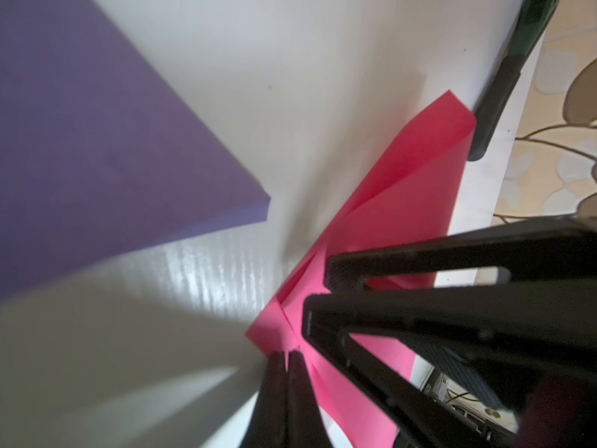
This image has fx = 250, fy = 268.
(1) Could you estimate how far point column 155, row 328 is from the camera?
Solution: About 0.060 meters from the camera.
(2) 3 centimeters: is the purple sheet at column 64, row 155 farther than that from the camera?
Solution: Yes
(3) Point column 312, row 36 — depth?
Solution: Maybe 0.069 meters.
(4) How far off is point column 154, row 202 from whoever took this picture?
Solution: Approximately 0.053 meters.
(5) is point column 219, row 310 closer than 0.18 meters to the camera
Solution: Yes
